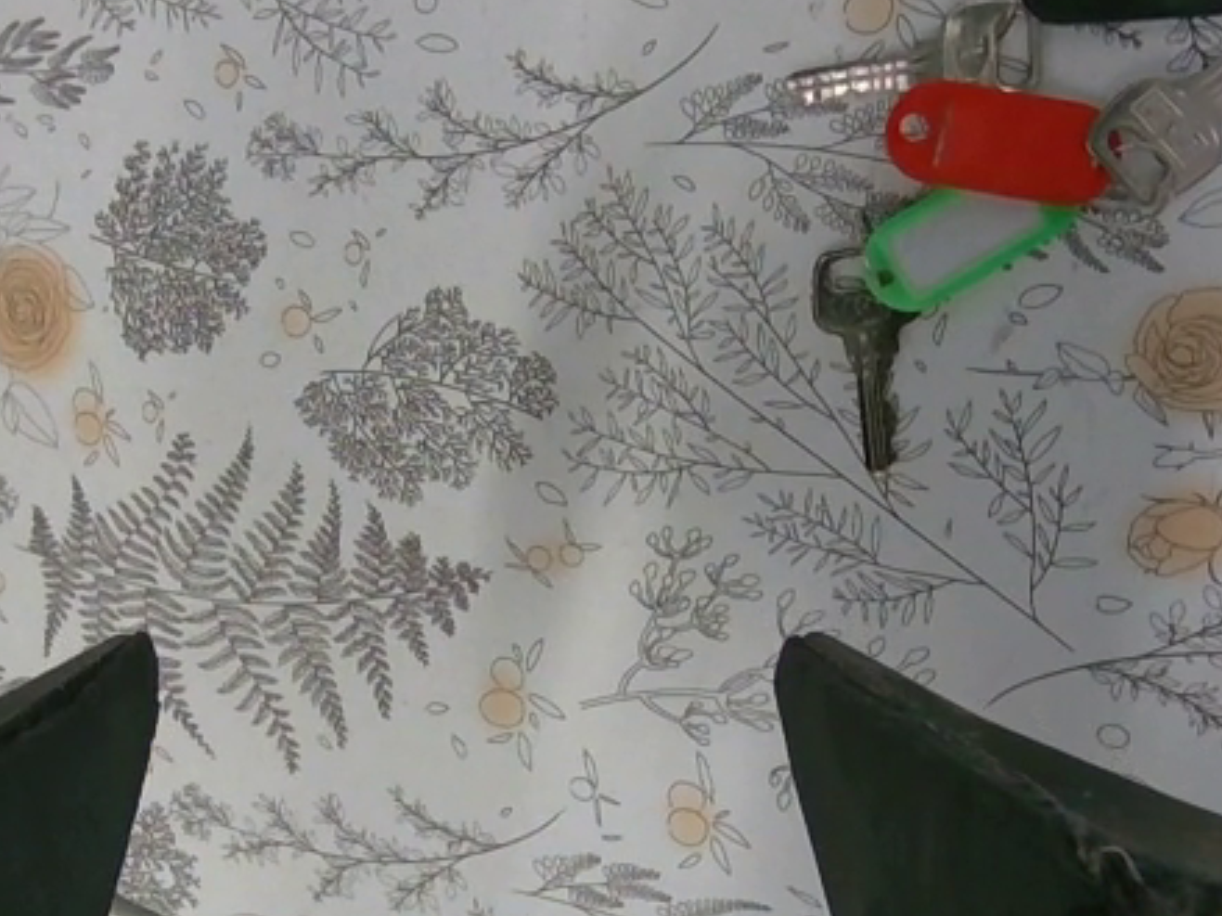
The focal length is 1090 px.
Find the true width of the red key at (970, 137). around 0.9 inches
how long the red key at (970, 137) in real life around 1.7 inches
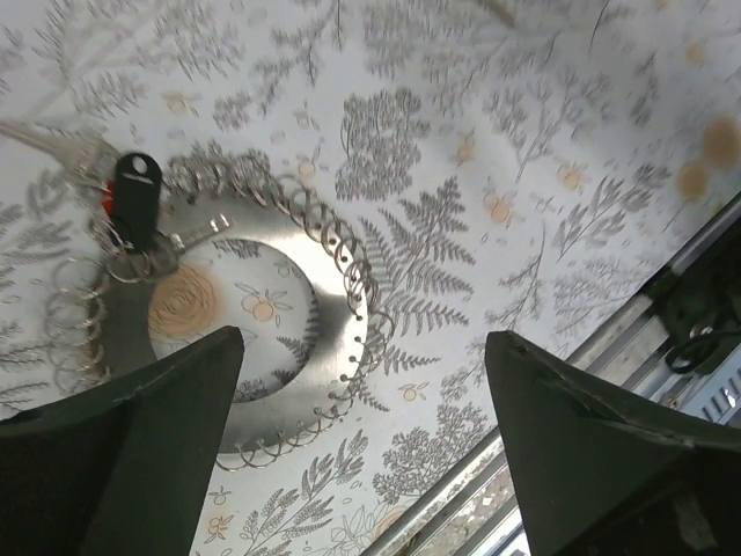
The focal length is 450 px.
Find the true width of the black tag. around 0.8 inches
how long the black tag in real life around 1.7 inches
